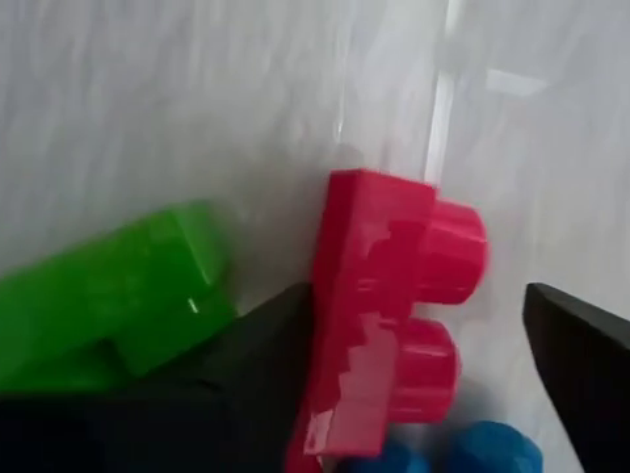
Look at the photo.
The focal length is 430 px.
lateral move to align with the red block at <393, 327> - 0.7cm to the left
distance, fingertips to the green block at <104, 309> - 7.1cm
